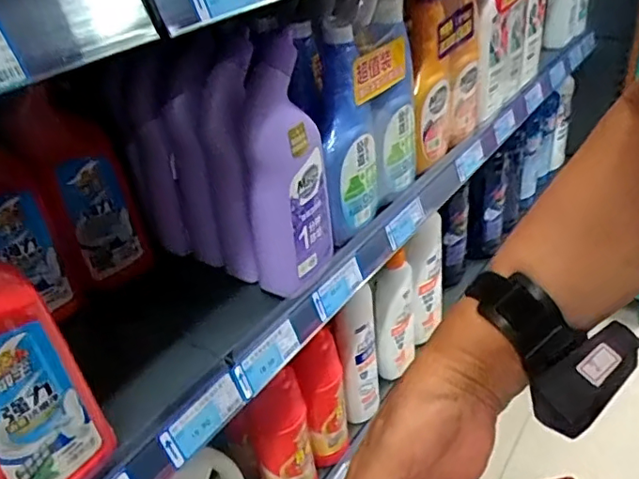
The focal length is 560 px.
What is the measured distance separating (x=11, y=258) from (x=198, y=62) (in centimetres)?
25.2

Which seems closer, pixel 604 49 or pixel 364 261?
pixel 364 261

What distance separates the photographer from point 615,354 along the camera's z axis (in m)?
0.32

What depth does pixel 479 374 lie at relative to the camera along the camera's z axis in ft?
1.10

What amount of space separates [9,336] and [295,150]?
10.91 inches

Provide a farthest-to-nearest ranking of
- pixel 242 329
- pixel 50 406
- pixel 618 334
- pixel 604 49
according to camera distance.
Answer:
pixel 604 49
pixel 242 329
pixel 50 406
pixel 618 334

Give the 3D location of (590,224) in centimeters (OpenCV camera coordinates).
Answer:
(16.7, -1.0, 34.7)

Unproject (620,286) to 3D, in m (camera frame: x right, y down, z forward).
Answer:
(0.186, 0.029, 0.349)

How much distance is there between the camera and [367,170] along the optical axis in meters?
0.65

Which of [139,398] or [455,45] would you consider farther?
[455,45]

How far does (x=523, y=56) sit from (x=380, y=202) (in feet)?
1.73

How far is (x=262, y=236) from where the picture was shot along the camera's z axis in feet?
1.81

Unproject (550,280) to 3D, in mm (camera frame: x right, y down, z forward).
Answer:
(142, 25, 348)

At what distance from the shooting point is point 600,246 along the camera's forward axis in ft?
1.14

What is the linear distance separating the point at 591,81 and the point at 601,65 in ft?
0.16

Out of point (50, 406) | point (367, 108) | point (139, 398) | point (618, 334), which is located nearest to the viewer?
point (618, 334)

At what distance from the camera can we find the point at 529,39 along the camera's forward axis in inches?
40.62

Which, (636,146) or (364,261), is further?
(364,261)

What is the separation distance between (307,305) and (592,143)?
325 millimetres

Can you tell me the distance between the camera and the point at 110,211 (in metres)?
0.59

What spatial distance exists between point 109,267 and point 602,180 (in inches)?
19.16

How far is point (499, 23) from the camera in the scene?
0.88 m

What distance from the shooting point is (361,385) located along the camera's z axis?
2.677 ft
